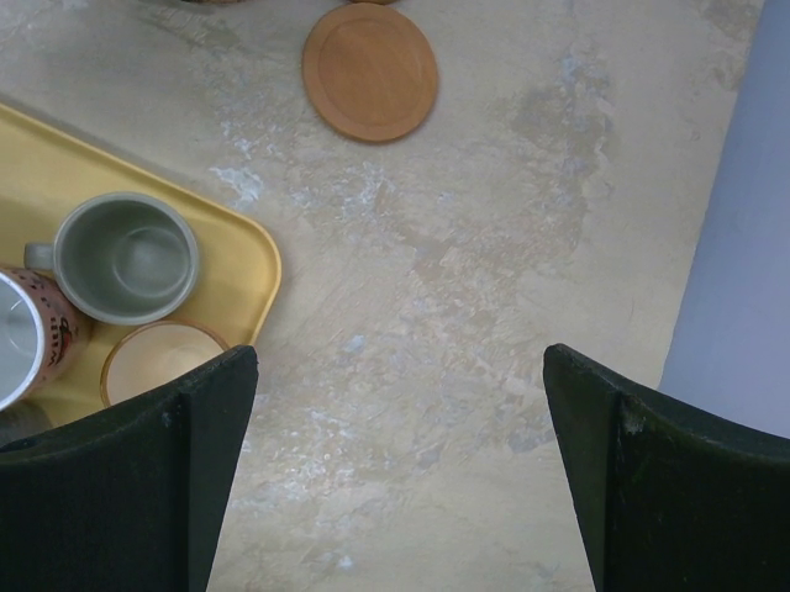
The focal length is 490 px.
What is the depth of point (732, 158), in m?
0.394
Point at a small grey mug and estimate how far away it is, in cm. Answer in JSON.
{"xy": [124, 260], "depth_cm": 27.9}
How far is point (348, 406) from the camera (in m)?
0.326
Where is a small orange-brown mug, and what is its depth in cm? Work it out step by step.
Position in the image: (159, 360)
Endpoints: (101, 381), (203, 330)
Size in the image = sqrt((203 - 101)^2 + (381 - 330)^2) = 114 px
Real size: about 5.5 cm
Distance = focal length * real size / size in the image = 490 * 5.5 / 114 = 23.6 cm
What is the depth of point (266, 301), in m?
0.304
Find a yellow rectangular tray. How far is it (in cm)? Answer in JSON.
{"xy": [236, 242], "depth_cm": 30.1}
